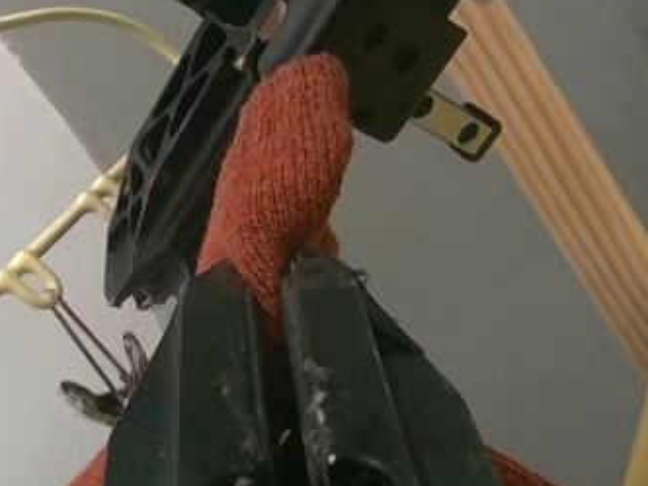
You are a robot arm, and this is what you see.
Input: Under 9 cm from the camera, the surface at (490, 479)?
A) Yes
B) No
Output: A)
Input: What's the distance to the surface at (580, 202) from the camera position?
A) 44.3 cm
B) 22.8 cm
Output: A)
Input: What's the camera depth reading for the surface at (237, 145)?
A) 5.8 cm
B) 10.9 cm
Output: B)
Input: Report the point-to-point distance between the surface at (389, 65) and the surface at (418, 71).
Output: 0.8 cm
